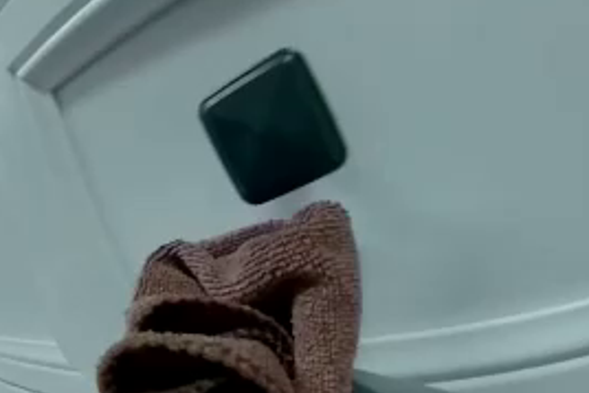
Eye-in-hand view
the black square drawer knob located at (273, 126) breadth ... 30 mm
